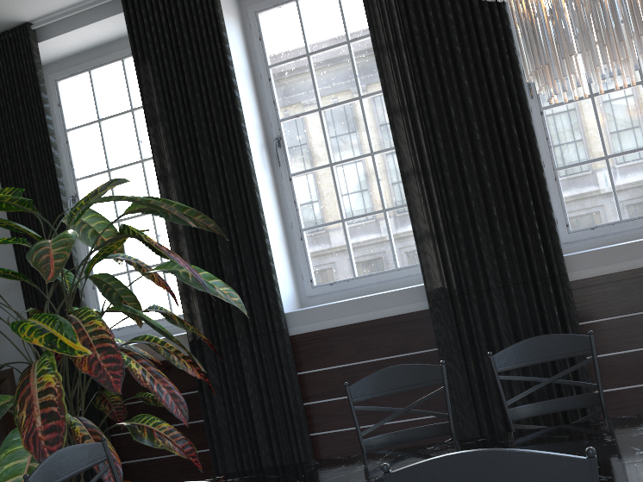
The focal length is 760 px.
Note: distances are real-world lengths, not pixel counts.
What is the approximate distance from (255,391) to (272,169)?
53.4 inches

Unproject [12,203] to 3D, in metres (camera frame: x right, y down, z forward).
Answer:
(-1.52, -0.19, 3.84)

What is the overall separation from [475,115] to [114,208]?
8.39ft

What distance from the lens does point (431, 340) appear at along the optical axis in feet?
13.3

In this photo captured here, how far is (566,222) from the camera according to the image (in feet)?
13.5

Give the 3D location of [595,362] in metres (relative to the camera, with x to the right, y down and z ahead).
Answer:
(1.01, 0.45, 2.79)

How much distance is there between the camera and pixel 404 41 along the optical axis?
159 inches

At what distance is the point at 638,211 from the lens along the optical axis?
4013mm

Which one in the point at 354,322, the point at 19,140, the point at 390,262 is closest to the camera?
the point at 354,322

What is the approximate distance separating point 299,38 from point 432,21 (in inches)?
40.8

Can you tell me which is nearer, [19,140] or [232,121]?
[232,121]

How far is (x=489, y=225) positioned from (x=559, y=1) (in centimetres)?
202

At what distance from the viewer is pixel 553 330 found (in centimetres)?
378

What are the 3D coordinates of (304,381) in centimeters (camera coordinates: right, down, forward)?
(-9, 79, 431)

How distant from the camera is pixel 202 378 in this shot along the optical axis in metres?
4.15

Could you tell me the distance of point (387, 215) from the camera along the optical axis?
449 cm

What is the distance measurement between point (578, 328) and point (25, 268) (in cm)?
335

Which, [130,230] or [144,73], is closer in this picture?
[130,230]

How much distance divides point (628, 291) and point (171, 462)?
2.79 metres

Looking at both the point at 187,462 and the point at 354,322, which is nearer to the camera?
the point at 354,322

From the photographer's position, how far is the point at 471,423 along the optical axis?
3.94m

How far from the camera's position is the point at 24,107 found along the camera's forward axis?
489 centimetres

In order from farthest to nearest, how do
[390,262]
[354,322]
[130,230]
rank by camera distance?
[390,262] > [354,322] > [130,230]
